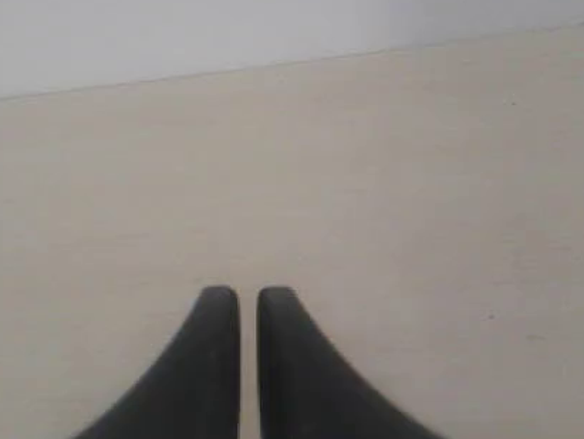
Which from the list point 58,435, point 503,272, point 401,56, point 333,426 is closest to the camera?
point 333,426

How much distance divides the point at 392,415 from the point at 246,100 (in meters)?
0.553

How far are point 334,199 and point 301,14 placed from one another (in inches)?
8.83

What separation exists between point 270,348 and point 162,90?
57.9 cm

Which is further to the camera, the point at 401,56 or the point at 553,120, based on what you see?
the point at 401,56

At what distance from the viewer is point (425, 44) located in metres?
0.658

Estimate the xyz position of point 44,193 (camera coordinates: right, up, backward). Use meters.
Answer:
(-0.184, 0.019, -0.511)

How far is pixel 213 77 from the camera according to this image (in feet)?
2.141

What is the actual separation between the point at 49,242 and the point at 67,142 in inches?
5.45

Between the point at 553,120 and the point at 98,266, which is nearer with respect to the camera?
the point at 98,266

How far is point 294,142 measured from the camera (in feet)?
1.785

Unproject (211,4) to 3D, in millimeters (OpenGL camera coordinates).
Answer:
(-71, 189, -605)

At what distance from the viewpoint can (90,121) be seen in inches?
23.63

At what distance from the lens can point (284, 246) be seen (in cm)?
44.2

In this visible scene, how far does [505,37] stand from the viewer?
674mm

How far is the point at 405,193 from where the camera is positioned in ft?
1.567

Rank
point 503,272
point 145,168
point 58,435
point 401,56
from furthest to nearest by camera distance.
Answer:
point 401,56
point 145,168
point 503,272
point 58,435

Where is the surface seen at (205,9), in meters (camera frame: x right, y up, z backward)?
(-0.077, 0.186, -0.606)

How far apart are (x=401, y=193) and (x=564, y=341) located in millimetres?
150

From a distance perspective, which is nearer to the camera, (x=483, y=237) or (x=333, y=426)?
(x=333, y=426)

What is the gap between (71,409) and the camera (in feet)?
1.147

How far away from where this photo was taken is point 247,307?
105 millimetres

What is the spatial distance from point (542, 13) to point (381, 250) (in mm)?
358
